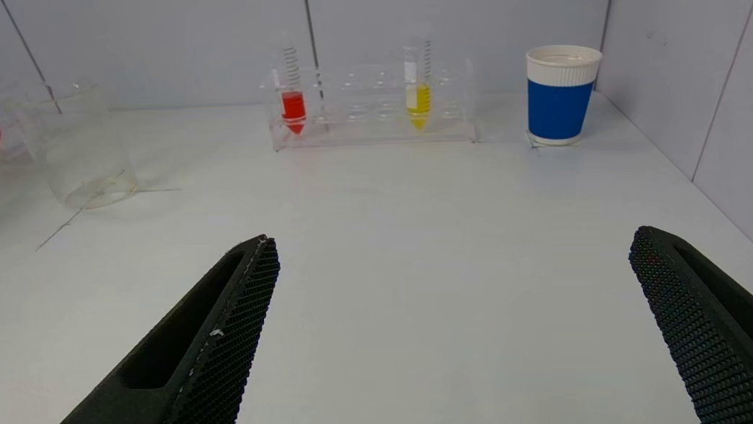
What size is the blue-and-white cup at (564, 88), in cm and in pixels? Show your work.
True span ~ 11.0 cm
Endpoints: (564, 45), (564, 144)
Span in the image = 144 - 45 = 99 px
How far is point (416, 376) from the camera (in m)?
0.28
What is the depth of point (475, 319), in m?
0.31
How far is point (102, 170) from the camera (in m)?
0.45
